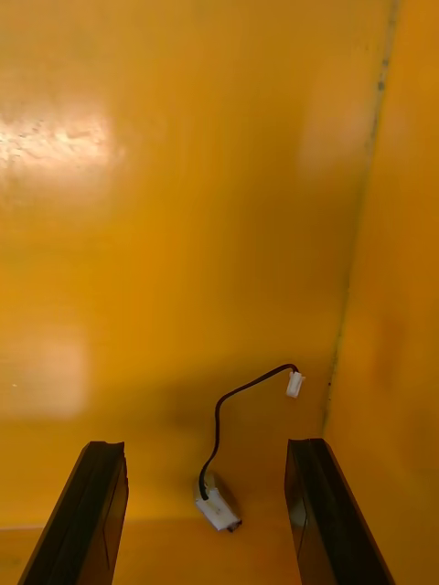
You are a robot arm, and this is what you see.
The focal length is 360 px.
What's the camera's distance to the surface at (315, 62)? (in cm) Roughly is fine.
11

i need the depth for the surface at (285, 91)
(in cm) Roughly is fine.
11

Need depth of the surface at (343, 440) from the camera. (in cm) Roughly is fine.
14

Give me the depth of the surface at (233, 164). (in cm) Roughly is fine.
11

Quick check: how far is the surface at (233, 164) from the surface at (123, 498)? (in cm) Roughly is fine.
10

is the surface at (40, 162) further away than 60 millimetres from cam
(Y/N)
Y.

